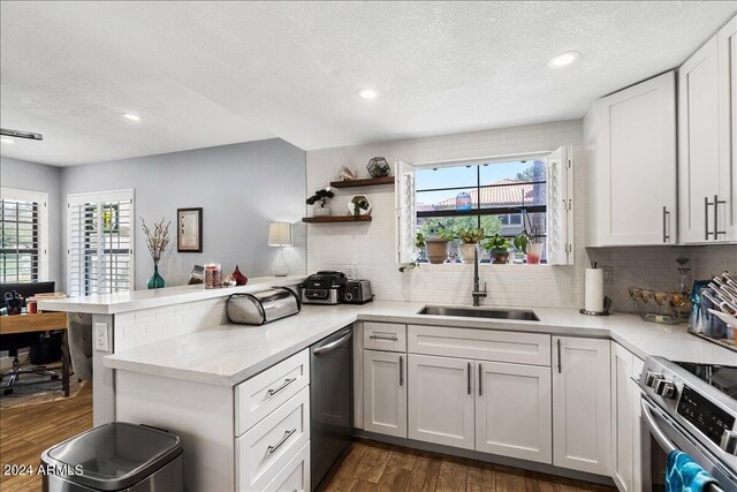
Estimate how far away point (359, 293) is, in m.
2.81
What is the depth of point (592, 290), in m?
2.27
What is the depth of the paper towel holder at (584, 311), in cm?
229.9
